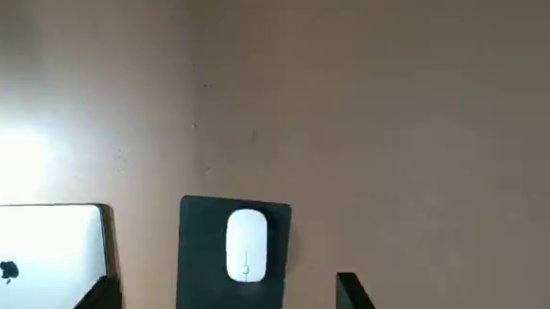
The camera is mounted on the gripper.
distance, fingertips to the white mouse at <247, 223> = 37 cm
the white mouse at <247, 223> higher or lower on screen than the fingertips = higher
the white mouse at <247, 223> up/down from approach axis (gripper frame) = 10 cm down
